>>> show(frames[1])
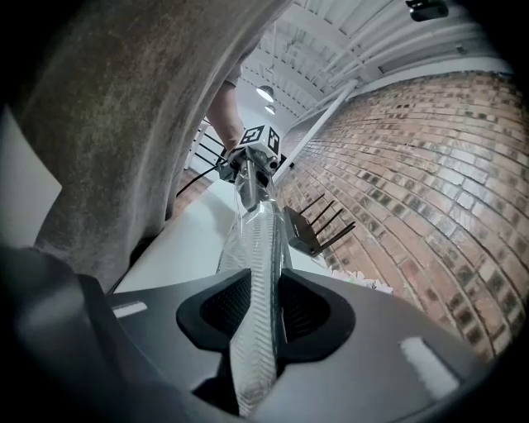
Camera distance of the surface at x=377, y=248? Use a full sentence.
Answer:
The estimated depth of the surface at x=377, y=248 from the camera is 36.8 cm.
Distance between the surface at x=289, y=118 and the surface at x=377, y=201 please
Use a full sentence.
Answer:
The direct distance between the surface at x=289, y=118 and the surface at x=377, y=201 works out to 501.6 cm.
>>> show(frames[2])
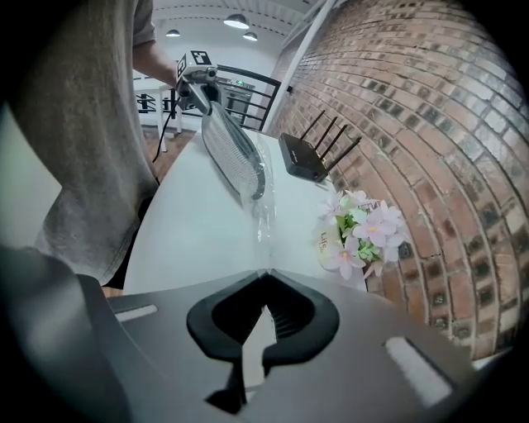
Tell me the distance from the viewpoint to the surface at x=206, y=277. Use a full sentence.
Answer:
The camera is separated from the surface at x=206, y=277 by 19.2 cm.
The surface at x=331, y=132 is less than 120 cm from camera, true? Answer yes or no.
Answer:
Yes
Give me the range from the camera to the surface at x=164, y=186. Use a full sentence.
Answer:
In camera coordinates, the surface at x=164, y=186 has a depth of 24.7 cm.
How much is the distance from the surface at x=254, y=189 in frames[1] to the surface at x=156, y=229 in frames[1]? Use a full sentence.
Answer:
distance from the surface at x=254, y=189 in frames[1] to the surface at x=156, y=229 in frames[1] is roughly 20.9 cm
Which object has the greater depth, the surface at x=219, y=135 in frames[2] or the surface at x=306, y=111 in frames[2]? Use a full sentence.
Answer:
When the surface at x=219, y=135 in frames[2] and the surface at x=306, y=111 in frames[2] are compared by camera distance, the farther is the surface at x=306, y=111 in frames[2].
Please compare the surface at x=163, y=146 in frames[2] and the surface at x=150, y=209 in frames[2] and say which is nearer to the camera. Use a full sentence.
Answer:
Comparing how far the surface at x=163, y=146 in frames[2] and the surface at x=150, y=209 in frames[2] are from the camera, the nearer is the surface at x=150, y=209 in frames[2].
